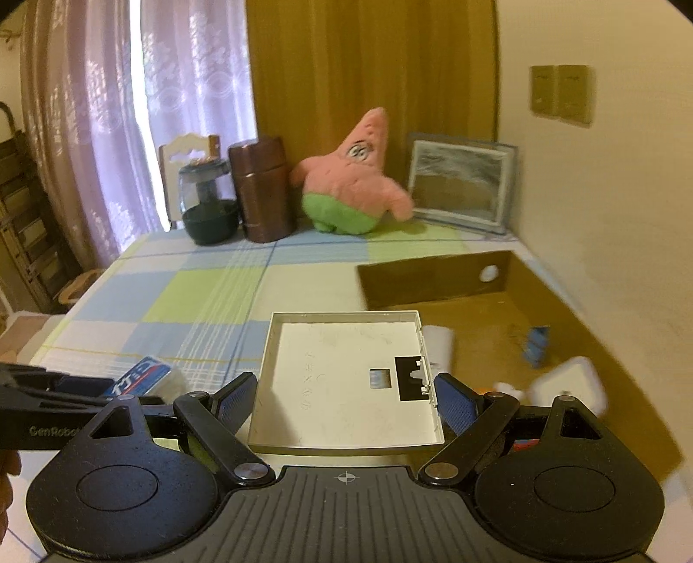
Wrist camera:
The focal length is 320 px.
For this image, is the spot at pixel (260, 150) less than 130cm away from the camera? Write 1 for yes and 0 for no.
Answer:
1
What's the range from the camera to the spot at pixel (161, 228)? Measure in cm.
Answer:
The spot at pixel (161, 228) sits about 151.0cm away.
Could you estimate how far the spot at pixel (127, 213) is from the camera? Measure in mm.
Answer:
1481mm, roughly.
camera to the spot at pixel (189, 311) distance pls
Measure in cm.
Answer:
The spot at pixel (189, 311) sits about 42.9cm away.
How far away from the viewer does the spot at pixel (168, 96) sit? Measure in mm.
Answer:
Its depth is about 1200mm.
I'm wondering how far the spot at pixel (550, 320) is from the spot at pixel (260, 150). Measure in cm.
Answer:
The distance is about 51.6cm.
